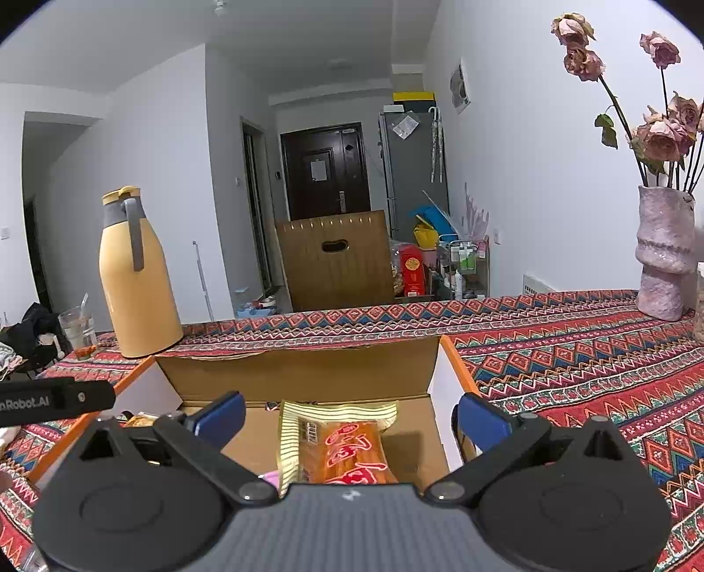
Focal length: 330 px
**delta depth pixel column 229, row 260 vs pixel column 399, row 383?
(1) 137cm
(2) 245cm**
(2)

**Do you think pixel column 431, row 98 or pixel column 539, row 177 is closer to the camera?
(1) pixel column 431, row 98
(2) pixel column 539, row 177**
(2)

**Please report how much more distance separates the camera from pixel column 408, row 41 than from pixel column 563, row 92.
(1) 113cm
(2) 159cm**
(2)

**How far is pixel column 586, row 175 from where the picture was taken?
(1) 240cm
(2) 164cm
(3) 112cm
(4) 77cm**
(4)

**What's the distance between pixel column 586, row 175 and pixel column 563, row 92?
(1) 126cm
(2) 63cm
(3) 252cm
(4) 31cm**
(4)

